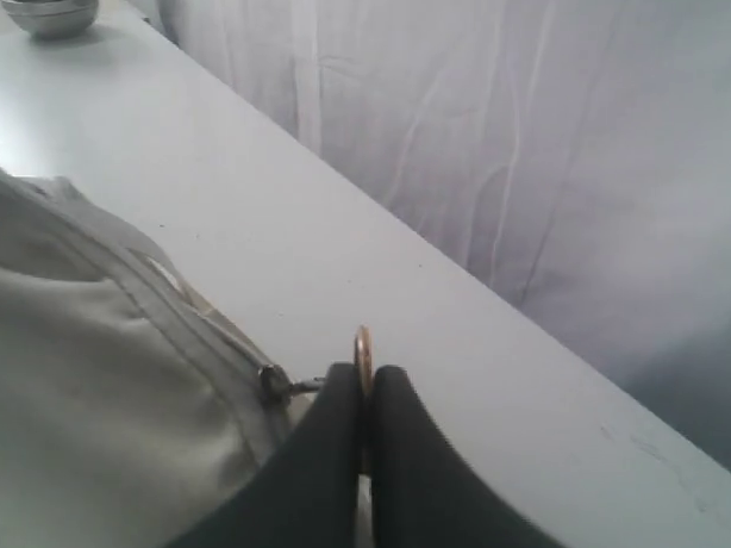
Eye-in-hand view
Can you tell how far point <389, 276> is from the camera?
20.7 inches
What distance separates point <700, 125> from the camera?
16.5 inches
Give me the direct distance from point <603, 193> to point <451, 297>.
6.0 inches
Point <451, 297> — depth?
20.0 inches
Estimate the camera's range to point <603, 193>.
19.4 inches
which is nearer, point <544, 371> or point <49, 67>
Point <544, 371>
